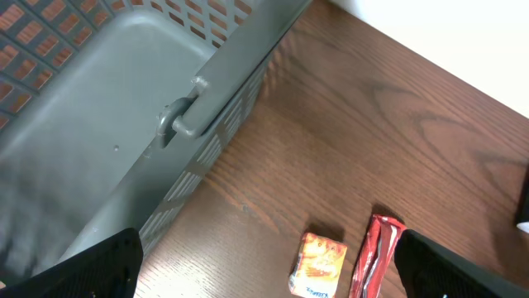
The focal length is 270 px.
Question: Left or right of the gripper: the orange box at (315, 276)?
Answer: right

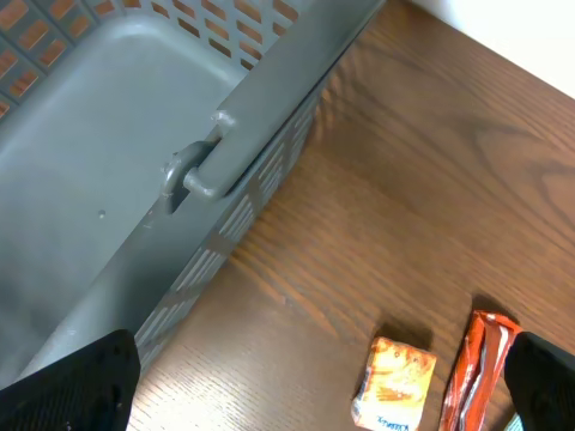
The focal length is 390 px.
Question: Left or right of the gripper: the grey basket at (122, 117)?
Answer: left

